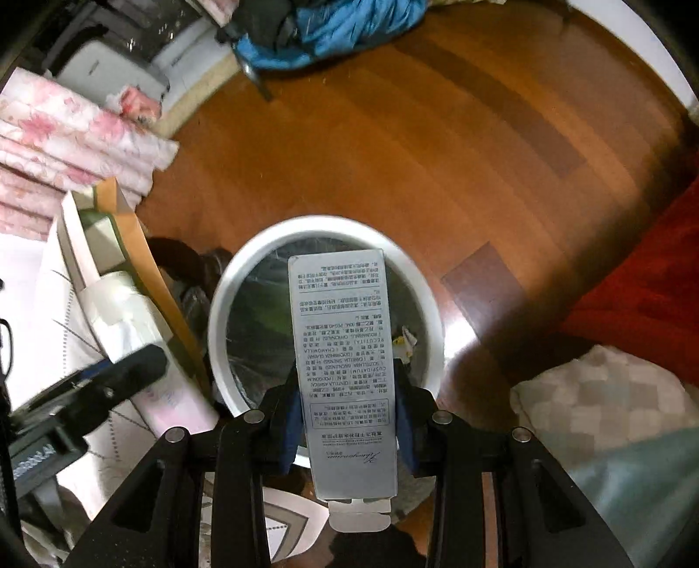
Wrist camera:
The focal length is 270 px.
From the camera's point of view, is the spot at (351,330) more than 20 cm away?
no

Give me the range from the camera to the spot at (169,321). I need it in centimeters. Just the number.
37.0

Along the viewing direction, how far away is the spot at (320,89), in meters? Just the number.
0.584

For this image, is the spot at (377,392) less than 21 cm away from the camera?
yes

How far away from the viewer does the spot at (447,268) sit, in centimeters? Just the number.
46.2

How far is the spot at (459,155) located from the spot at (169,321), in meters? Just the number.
0.624

